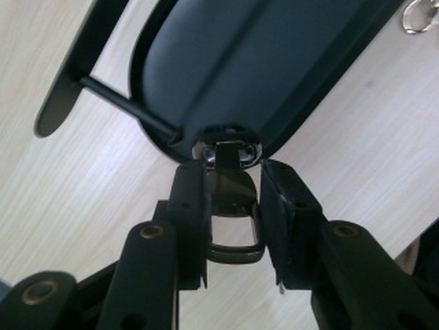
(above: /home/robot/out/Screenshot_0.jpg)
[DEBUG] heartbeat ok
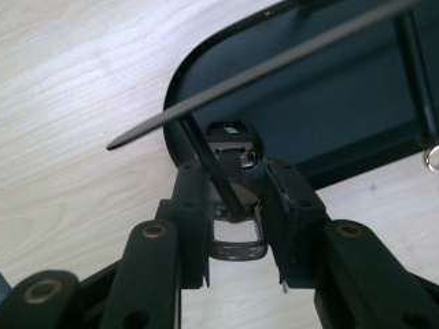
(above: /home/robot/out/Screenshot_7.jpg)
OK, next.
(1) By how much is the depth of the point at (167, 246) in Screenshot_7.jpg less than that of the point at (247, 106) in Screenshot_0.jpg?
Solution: 21.4 centimetres
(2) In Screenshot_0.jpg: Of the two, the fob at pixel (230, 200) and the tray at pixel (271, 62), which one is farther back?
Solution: The tray
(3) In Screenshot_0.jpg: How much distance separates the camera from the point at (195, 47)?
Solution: 26.3 centimetres
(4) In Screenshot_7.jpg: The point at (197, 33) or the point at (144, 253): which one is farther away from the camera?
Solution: The point at (197, 33)
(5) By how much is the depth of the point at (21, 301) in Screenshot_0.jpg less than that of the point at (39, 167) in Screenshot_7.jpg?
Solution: 23.0 centimetres
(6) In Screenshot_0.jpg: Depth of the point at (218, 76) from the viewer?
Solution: 27.1 centimetres
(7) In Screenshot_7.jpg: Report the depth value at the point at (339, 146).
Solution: 27.8 centimetres
